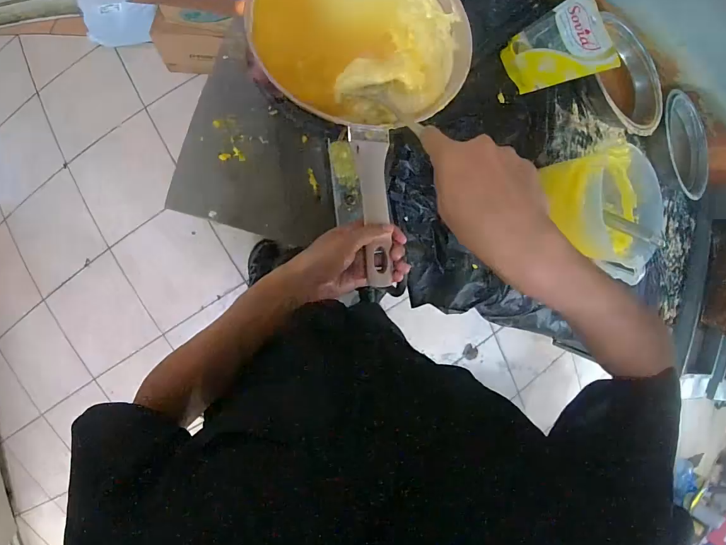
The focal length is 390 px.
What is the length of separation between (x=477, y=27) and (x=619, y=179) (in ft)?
1.359

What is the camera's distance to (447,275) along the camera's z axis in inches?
26.57

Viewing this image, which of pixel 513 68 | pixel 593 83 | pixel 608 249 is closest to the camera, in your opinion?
pixel 608 249

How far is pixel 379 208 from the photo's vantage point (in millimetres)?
456

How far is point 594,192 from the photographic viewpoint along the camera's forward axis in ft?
1.822

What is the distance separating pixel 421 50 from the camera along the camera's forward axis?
457 mm

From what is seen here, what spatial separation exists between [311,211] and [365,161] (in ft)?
0.723

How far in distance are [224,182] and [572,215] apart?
587 mm

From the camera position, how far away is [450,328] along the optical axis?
1.627m

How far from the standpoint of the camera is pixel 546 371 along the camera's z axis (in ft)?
5.708

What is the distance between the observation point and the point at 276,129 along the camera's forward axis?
1.988 ft

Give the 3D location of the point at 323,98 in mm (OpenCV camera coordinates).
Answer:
(-44, -211, 436)

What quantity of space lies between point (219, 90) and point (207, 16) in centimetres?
53.6

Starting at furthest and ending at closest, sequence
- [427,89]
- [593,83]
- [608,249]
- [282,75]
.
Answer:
[593,83]
[608,249]
[427,89]
[282,75]

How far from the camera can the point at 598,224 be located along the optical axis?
55.9cm

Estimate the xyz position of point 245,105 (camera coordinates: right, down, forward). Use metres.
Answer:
(-0.192, -0.280, 0.585)

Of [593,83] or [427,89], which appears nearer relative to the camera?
[427,89]

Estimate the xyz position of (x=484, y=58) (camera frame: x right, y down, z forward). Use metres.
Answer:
(0.261, -0.436, 0.687)

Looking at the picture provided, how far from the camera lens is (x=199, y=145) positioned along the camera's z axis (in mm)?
578

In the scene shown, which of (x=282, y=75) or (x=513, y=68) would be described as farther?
(x=513, y=68)

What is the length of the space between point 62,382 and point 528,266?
172.3cm

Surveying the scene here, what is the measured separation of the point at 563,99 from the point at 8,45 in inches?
74.14

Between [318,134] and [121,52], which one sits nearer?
[318,134]
